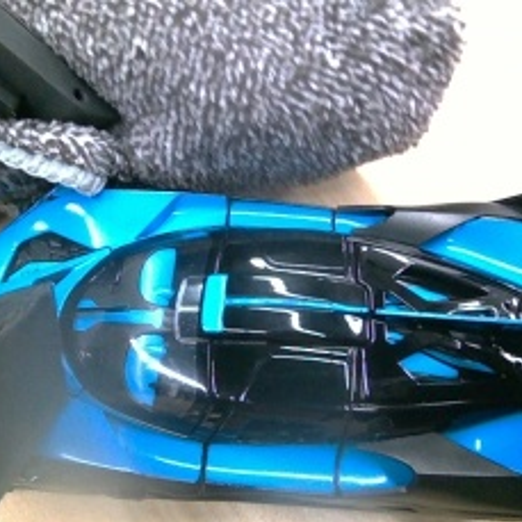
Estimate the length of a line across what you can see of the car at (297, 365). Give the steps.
True span ≈ 6.1 cm
Opposite edges: (289, 503), (307, 205)
Span in pixels = sqrt((307 - 289)^2 + (503 - 205)^2) = 299 px
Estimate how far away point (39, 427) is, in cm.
7.7
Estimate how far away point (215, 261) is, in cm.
9.9
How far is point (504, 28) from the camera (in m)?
0.181
